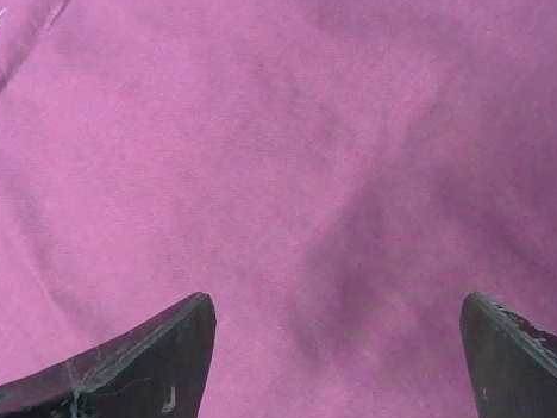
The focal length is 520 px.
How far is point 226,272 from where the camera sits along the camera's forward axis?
0.778ft

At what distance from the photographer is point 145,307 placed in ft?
0.81

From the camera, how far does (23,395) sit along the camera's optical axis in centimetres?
7.9

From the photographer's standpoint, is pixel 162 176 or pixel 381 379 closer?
pixel 381 379

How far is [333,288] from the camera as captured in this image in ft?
0.73

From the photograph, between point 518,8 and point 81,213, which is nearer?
point 518,8

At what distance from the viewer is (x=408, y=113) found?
21.9cm

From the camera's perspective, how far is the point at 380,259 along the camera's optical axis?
8.52 inches

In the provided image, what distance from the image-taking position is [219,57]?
9.75 inches

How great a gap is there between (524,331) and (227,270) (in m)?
0.15

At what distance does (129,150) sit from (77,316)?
8.4 centimetres

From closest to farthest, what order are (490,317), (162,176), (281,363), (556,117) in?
(490,317)
(556,117)
(281,363)
(162,176)

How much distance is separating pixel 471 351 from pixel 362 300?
0.287 ft

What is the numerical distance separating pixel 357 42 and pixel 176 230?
11.8 centimetres

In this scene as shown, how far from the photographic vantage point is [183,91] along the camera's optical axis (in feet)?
0.83

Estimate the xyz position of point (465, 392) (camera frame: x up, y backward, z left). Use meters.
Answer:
(-0.076, -0.200, -0.077)

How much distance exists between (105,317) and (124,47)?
131mm

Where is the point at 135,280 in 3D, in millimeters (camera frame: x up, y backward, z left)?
(-34, -251, 67)

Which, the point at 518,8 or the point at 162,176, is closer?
the point at 518,8

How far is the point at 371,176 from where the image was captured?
0.725ft

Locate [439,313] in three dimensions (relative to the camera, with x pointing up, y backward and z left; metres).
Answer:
(-0.044, -0.207, -0.067)

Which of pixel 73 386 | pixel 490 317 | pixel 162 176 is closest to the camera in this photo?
pixel 73 386

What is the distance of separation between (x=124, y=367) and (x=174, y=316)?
0.102 ft
